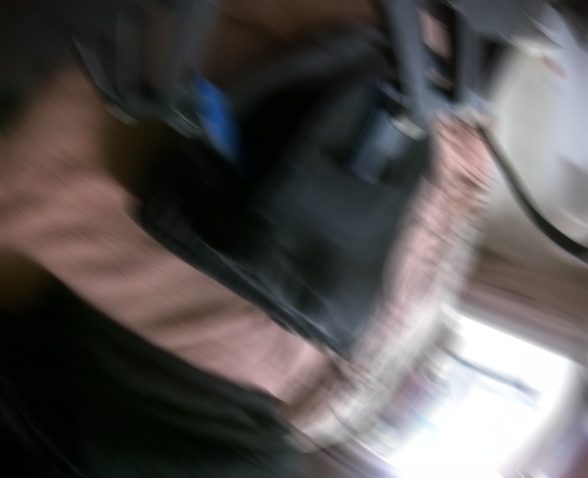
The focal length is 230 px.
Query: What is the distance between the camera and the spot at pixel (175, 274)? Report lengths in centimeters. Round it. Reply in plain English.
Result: The scene depth at the spot at pixel (175, 274) is 13 centimetres.
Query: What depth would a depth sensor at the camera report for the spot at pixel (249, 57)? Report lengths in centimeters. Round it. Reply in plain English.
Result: Measured from the camera, the spot at pixel (249, 57) is 12 centimetres away.
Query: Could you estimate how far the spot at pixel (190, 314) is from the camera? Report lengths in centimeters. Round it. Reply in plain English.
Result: The distance from the camera to the spot at pixel (190, 314) is 14 centimetres.
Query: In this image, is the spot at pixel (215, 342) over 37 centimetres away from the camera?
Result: nope
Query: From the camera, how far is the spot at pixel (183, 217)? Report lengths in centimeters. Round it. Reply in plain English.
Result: The spot at pixel (183, 217) appears at a camera distance of 10 centimetres.
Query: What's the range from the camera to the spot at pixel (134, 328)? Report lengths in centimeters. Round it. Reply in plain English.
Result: The scene depth at the spot at pixel (134, 328) is 11 centimetres.
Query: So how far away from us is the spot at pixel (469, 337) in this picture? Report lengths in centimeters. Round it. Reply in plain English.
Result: From the viewpoint of this photo, the spot at pixel (469, 337) is 133 centimetres away.
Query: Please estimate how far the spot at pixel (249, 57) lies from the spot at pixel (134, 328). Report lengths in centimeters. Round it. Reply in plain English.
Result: The Euclidean distance from the spot at pixel (249, 57) to the spot at pixel (134, 328) measures 19 centimetres.
